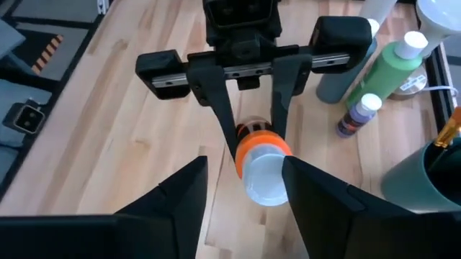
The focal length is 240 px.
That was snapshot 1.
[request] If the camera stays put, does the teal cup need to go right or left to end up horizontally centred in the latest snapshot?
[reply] left
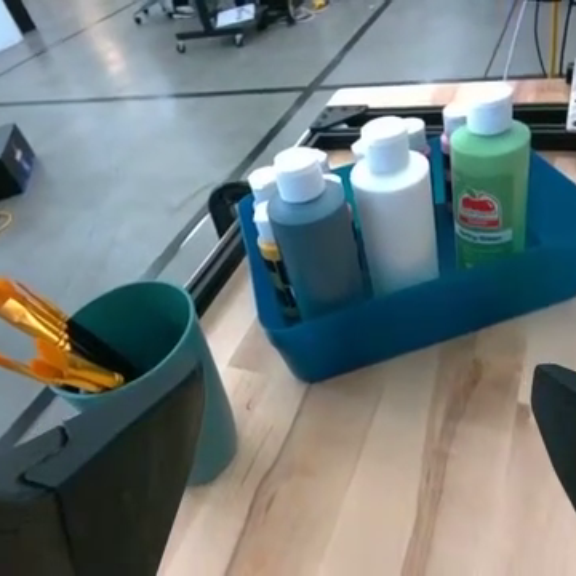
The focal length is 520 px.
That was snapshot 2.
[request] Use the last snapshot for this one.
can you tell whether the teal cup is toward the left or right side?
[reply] left
